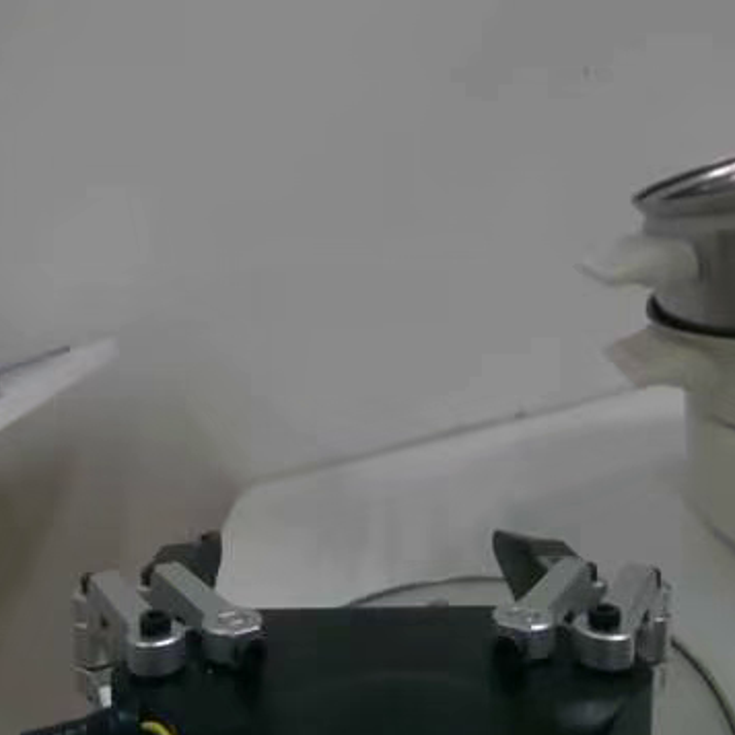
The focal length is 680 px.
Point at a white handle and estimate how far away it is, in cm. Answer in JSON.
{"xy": [653, 262], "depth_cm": 36.2}
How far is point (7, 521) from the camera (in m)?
0.819
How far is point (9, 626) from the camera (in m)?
0.855
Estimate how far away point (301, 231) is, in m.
0.706
